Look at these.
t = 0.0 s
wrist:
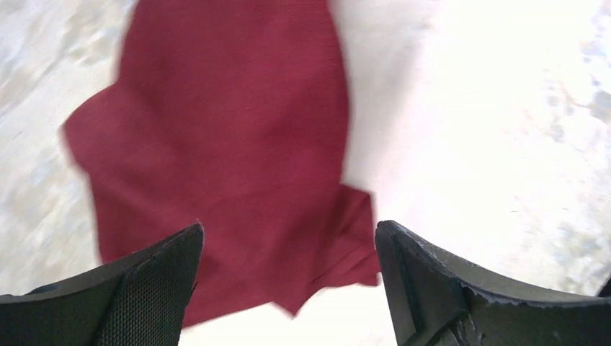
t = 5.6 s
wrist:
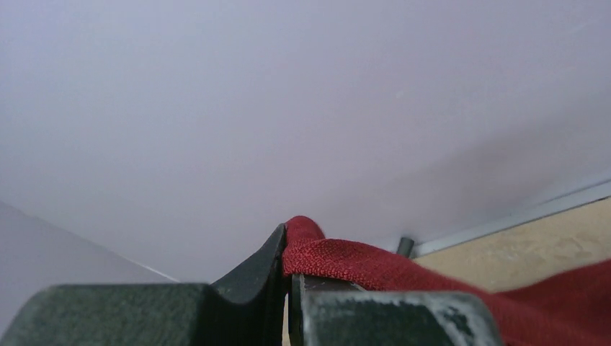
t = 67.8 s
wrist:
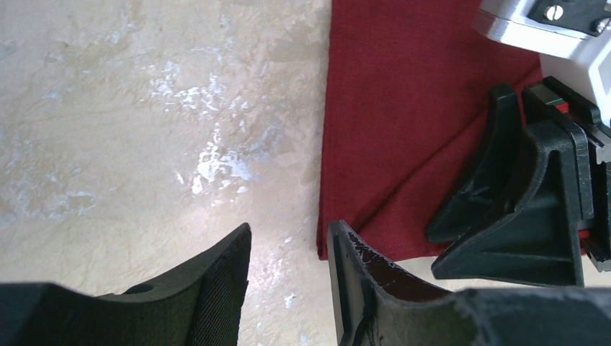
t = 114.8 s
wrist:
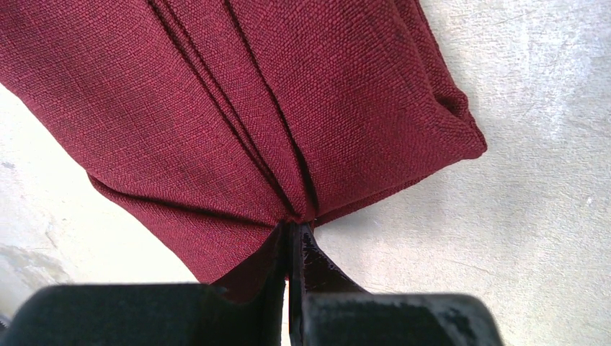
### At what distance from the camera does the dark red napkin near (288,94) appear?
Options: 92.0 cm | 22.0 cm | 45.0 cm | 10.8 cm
10.8 cm

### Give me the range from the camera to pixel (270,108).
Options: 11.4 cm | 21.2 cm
11.4 cm

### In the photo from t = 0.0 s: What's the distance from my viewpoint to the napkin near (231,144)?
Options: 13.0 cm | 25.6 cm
25.6 cm

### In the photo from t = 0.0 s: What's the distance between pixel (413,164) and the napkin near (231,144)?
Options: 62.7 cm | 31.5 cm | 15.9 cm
15.9 cm

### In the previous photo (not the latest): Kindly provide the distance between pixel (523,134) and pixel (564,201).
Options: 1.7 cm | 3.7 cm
3.7 cm

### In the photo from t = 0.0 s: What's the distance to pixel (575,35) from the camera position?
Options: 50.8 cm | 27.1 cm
27.1 cm

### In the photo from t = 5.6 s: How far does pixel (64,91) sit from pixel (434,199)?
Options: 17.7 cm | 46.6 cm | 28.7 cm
46.6 cm

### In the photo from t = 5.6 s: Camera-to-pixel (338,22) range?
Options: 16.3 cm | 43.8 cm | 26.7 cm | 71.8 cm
26.7 cm

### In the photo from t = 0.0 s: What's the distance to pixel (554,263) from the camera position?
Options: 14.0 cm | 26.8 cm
26.8 cm

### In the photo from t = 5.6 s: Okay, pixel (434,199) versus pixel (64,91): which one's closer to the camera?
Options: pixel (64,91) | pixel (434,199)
pixel (64,91)

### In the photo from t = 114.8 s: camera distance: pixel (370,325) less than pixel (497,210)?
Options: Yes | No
Yes

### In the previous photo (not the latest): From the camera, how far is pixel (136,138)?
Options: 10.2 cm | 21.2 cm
21.2 cm

